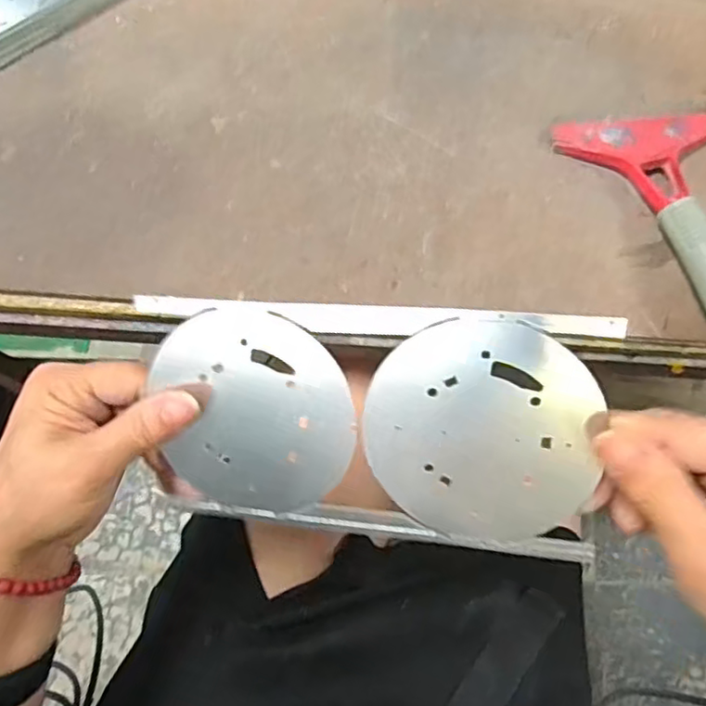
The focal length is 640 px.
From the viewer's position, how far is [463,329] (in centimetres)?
24.3

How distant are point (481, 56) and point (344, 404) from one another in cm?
26.5

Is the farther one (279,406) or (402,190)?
(402,190)

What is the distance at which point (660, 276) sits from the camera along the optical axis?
364 millimetres

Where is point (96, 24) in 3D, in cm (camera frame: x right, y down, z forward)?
(-16.4, -21.0, 40.5)

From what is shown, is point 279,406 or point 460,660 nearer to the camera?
point 279,406

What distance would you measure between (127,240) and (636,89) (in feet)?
1.073

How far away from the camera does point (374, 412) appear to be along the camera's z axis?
263 millimetres

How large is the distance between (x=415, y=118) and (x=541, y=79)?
0.281ft

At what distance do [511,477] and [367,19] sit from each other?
31.0 cm

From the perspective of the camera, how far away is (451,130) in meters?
0.388

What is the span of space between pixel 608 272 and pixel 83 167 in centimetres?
31.4

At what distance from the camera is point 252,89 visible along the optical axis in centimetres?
39.4

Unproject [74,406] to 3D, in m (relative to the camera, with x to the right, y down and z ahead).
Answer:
(-0.122, 0.024, 0.278)

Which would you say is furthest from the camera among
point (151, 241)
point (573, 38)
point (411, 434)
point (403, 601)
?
point (403, 601)

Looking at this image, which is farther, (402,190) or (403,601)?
(403,601)

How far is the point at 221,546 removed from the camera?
17.11 inches

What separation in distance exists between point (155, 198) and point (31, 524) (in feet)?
0.642

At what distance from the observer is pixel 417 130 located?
1.268ft

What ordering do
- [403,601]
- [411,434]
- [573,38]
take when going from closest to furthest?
[411,434], [573,38], [403,601]

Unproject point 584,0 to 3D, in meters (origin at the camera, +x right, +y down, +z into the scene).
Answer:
(0.151, -0.231, 0.415)

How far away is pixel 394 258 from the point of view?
0.366 meters

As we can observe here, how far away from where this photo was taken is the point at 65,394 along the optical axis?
276mm
